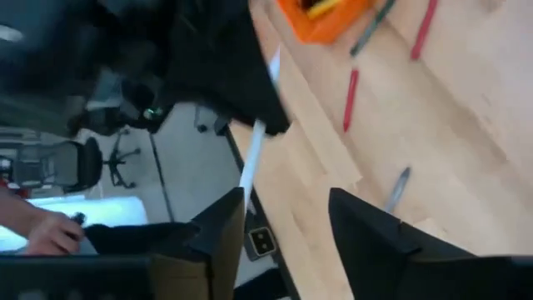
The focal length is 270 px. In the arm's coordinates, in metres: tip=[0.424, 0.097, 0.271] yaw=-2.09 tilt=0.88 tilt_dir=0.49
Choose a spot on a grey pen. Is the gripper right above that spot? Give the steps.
Grey pen: at (398, 188)
Where the gripper would land: (449, 180)
Gap right in the image ≈ -0.054 m
Gap up in the image ≈ -0.012 m
Image right, in the arm's axes = (cos(yaw), sin(yaw)) = (cos(-2.09), sin(-2.09)) = (-0.496, -0.868)
Image up, in the arm's axes = (-sin(yaw), cos(yaw)) = (0.868, -0.496)
Move = gap right × image right + gap up × image up = -0.054 × (-0.496, -0.868) + (-0.012) × (0.868, -0.496) = (0.016, 0.053) m
Target = tip + move = (0.424, 0.097) + (0.016, 0.053) = (0.440, 0.150) m
Distance to move = √(0.016² + 0.053²) = 0.055 m
Lined up (within 0.02 m)? 0.055 ≥ 0.02, so no
